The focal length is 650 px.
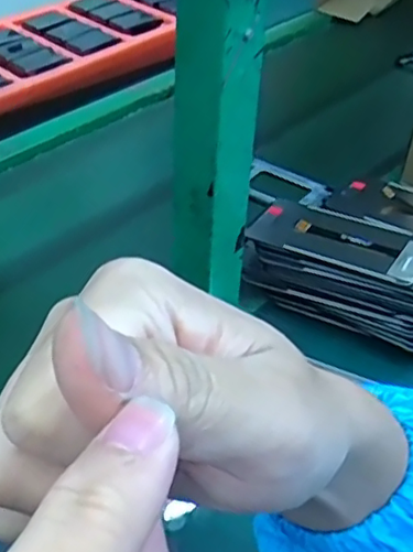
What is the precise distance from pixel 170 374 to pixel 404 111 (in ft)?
3.175

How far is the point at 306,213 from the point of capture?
0.609 m

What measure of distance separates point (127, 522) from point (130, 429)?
1.8 cm

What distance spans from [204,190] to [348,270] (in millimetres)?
162

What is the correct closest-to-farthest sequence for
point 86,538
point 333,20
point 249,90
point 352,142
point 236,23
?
point 86,538 < point 236,23 < point 249,90 < point 352,142 < point 333,20

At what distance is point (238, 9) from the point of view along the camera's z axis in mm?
381

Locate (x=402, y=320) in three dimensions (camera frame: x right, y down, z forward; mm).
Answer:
(163, 37, 554)

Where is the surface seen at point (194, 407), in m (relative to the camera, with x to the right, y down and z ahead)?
(-0.002, 0.025, 0.125)

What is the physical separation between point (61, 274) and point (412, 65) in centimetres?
74.0

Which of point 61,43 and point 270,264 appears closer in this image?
point 270,264

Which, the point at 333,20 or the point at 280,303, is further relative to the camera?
the point at 333,20

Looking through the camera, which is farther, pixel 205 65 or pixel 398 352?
pixel 398 352

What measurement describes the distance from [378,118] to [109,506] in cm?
102.0

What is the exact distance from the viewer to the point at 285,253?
57.6 centimetres

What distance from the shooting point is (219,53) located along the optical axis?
401mm

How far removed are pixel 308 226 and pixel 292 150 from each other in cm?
57.0

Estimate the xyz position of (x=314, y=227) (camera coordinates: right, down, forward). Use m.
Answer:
(0.096, -0.043, 0.595)

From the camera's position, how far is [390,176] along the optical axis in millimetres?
779

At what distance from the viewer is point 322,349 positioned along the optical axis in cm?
55.1

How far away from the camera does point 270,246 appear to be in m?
0.585

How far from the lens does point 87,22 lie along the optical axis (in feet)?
3.312

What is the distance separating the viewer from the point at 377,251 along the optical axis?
566 mm

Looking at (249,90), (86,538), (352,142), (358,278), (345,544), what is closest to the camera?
(86,538)
